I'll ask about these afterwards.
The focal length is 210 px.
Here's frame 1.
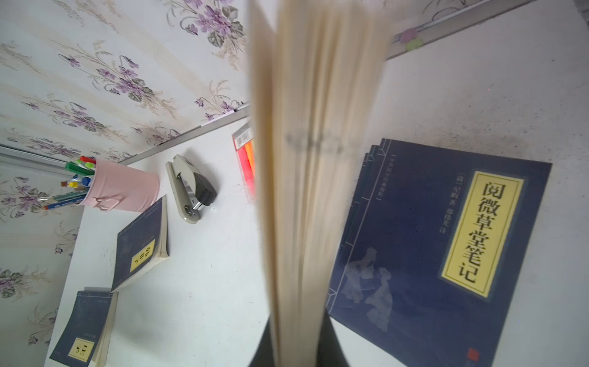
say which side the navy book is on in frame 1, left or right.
Left.
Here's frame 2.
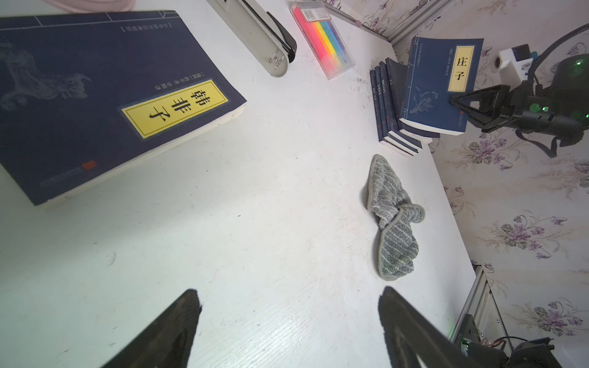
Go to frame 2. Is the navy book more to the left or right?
Right.
